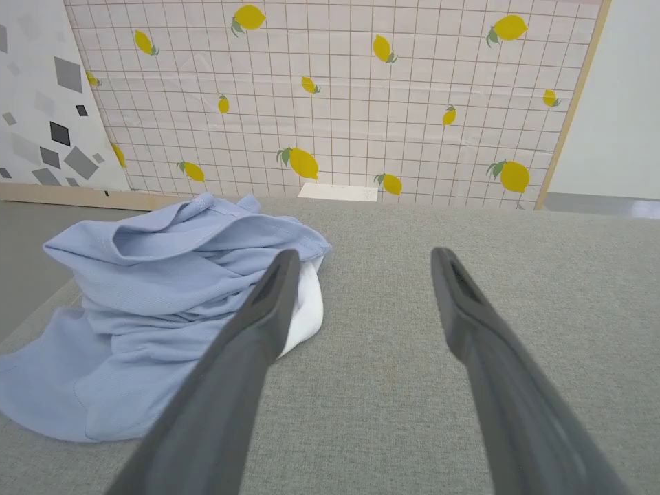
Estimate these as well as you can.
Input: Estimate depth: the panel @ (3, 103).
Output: Roughly 1012 millimeters
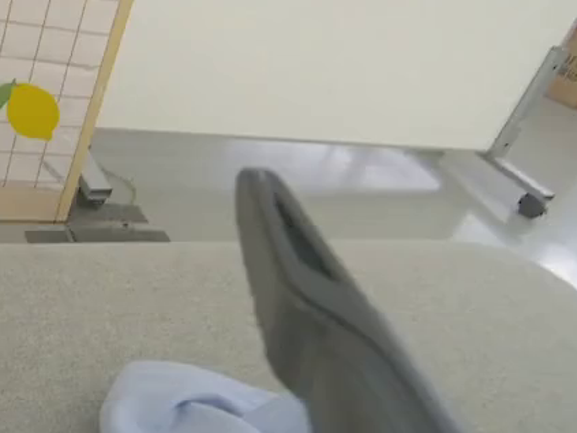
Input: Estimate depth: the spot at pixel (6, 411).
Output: Roughly 312 millimeters
